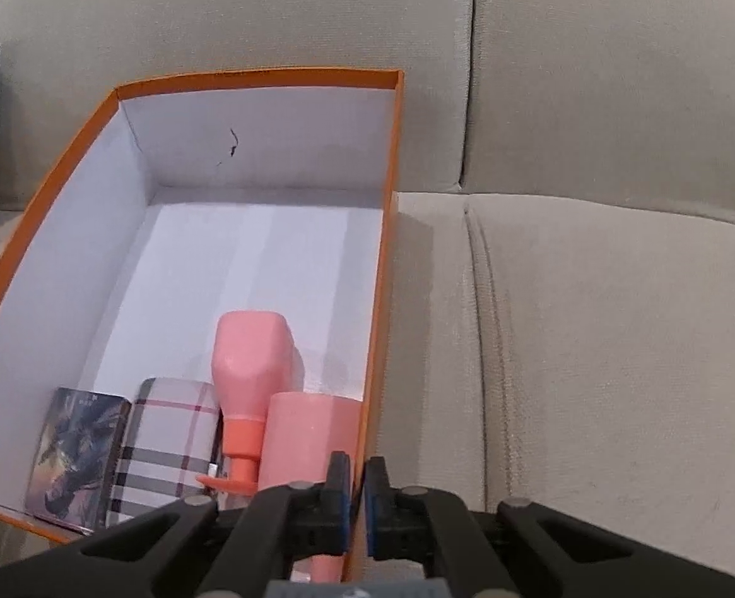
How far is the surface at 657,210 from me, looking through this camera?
40.1cm
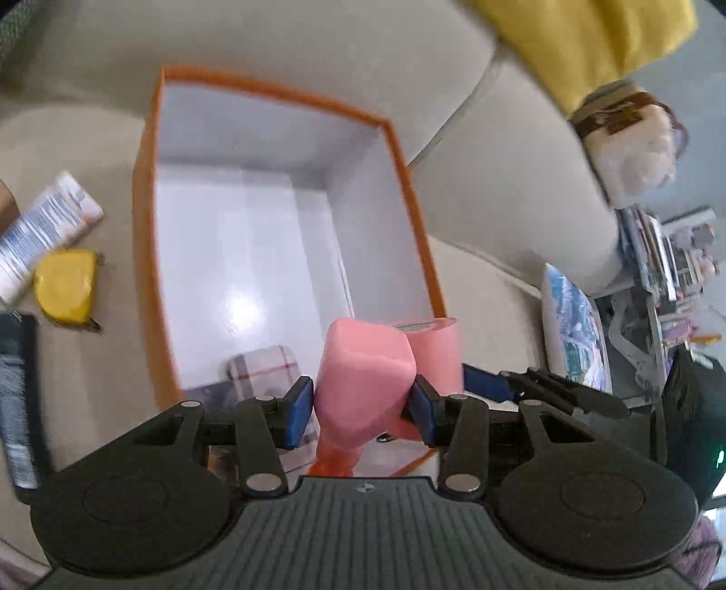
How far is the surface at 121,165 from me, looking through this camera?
22.5cm
